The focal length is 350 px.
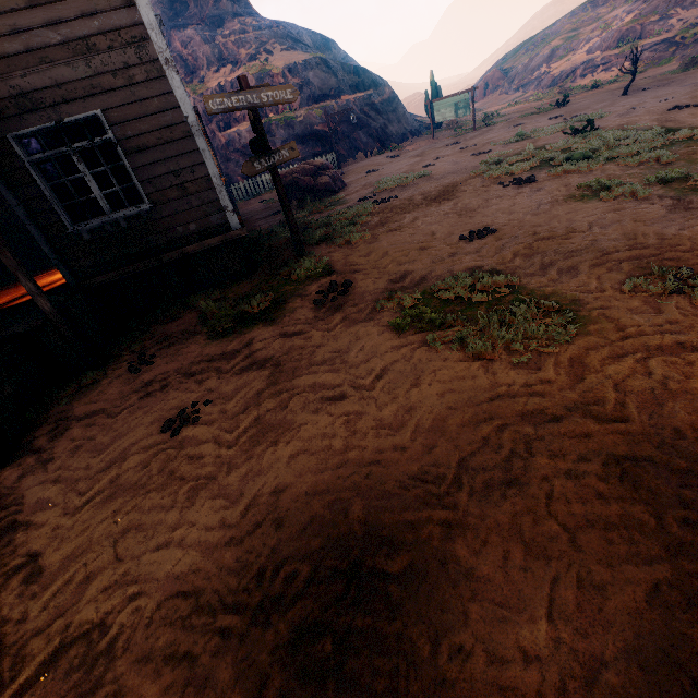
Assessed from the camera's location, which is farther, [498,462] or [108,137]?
[108,137]

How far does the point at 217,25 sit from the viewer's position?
34.9 m

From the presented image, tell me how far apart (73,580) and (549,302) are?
4801 millimetres

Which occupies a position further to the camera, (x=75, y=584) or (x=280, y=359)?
(x=280, y=359)

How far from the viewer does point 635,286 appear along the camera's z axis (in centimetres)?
378

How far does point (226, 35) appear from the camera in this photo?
3306cm

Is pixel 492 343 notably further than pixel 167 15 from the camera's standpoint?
No

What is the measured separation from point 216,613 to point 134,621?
1.83 feet

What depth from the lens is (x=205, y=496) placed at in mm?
2799

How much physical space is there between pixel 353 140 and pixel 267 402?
23.7 m

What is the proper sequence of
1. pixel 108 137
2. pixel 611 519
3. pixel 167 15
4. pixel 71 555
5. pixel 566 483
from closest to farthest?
1. pixel 611 519
2. pixel 566 483
3. pixel 71 555
4. pixel 108 137
5. pixel 167 15

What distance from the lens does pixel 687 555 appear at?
1.76m

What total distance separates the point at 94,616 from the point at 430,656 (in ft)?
6.83

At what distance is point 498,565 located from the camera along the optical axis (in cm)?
193

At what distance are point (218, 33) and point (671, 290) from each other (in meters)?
45.2

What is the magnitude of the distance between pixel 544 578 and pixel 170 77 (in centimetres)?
783

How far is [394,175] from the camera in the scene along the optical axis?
46.6ft

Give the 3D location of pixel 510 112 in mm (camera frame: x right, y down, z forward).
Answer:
(11805, -17210, 25438)

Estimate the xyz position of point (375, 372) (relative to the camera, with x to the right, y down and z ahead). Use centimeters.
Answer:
(28, 24, 362)

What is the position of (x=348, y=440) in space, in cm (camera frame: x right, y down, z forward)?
(0, 76, 293)

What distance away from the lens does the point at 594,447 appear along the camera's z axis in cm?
236

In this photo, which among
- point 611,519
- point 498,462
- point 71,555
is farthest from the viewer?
point 71,555

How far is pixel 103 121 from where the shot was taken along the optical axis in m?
5.62
